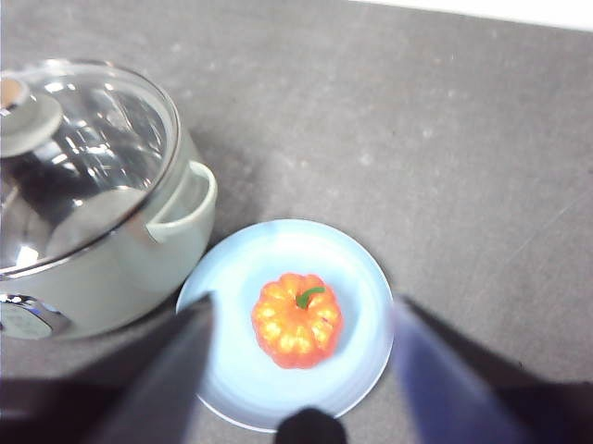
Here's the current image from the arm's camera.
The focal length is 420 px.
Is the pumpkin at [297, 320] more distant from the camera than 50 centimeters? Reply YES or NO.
NO
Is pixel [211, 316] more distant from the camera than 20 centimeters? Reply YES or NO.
NO
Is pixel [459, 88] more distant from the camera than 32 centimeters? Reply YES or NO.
YES
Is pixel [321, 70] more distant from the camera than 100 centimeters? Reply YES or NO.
NO
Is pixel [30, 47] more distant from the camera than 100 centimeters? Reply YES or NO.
NO
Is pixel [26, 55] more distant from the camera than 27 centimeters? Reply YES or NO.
YES
